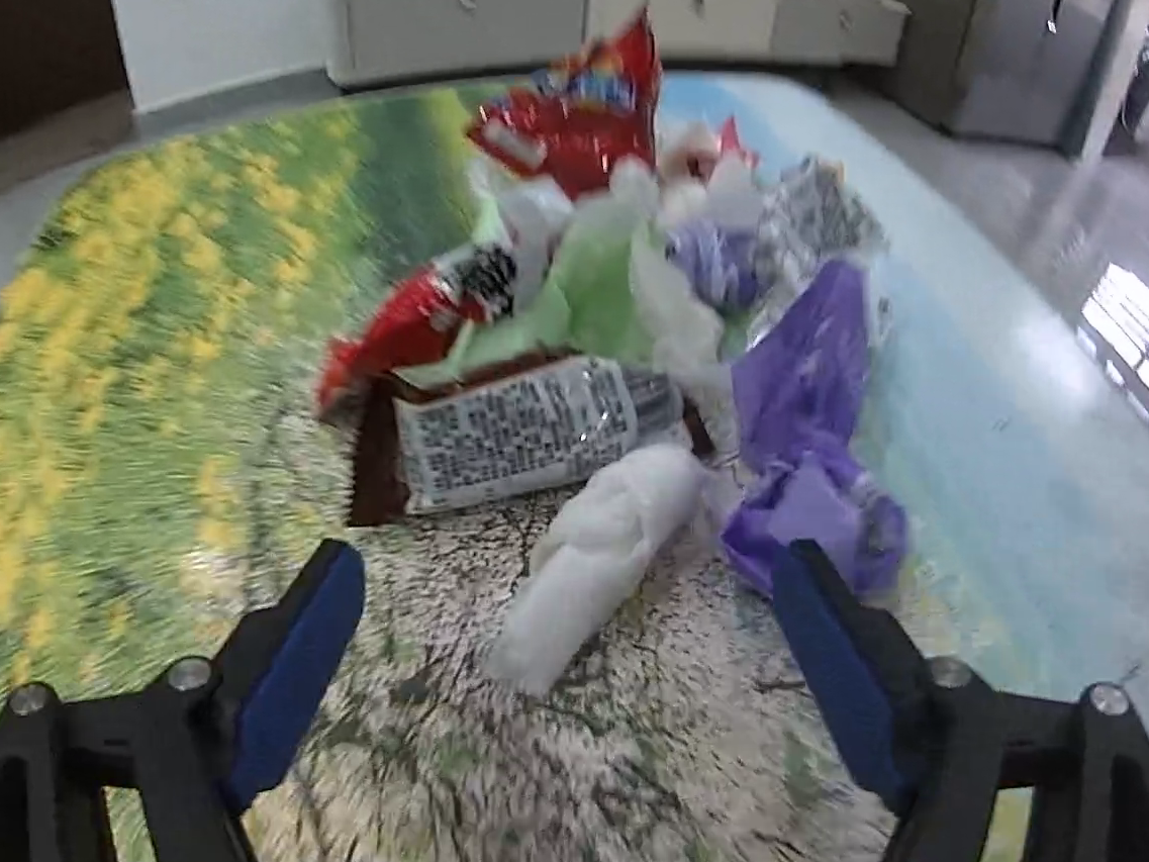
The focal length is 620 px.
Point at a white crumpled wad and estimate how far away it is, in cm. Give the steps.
Pixel: (605, 557)
Endpoints: (548, 528), (630, 597)
Apparent span = sqrt((630 - 548)^2 + (597 - 528)^2) = 107 px
Physical span: about 2.8 cm
Distance = focal length * physical span / apparent span = 620 * 2.8 / 107 = 16.2 cm
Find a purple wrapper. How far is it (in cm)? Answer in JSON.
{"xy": [812, 425], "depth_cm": 16.3}
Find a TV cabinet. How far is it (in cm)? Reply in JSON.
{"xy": [610, 1], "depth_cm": 137.7}
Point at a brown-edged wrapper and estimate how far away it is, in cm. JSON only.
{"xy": [524, 436], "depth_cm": 16.8}
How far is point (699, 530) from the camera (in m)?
0.18
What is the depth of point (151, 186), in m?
0.31
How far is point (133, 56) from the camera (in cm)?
122.9
